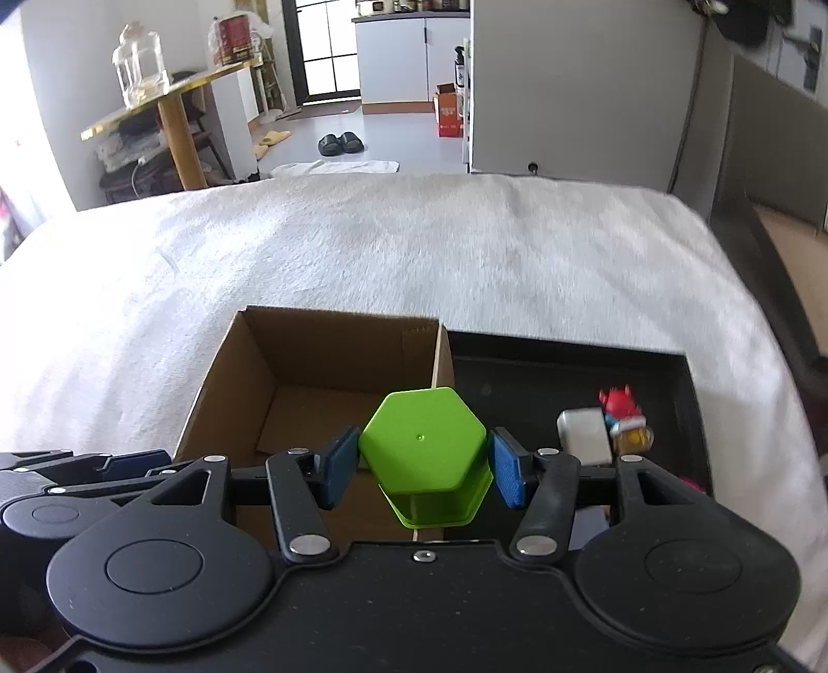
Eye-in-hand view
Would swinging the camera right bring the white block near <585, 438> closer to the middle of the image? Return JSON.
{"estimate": "yes"}

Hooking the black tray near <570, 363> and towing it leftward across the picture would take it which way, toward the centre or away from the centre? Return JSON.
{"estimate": "toward the centre"}

